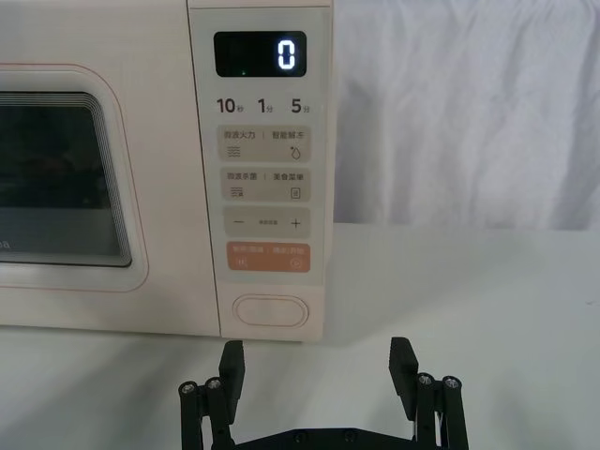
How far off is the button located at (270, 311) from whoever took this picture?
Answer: 27.8 cm
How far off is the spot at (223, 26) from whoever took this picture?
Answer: 20.3 cm
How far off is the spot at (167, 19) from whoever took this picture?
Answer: 20.4 cm
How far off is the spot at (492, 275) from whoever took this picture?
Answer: 40.8 cm
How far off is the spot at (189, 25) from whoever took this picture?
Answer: 20.5 cm
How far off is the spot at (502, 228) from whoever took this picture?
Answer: 60.2 cm
